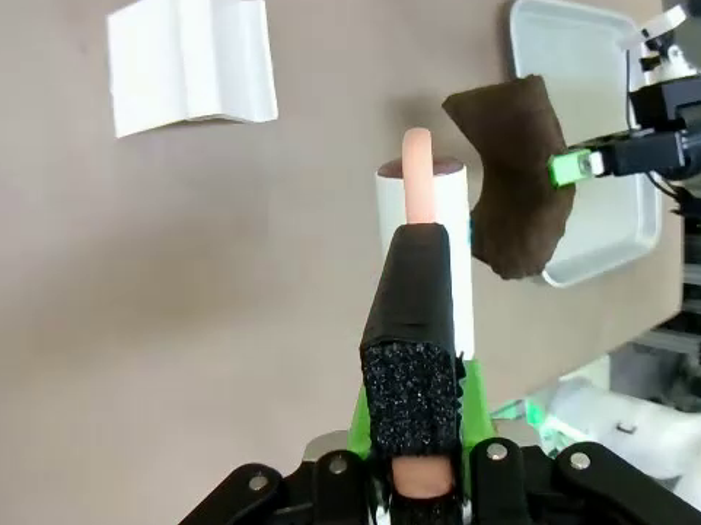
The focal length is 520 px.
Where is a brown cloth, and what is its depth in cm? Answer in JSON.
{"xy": [507, 120], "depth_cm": 39.7}
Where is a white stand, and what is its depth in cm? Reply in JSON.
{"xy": [187, 47], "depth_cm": 31.4}
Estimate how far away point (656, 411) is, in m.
0.82
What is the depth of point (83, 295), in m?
0.37
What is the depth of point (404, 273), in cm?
13.1
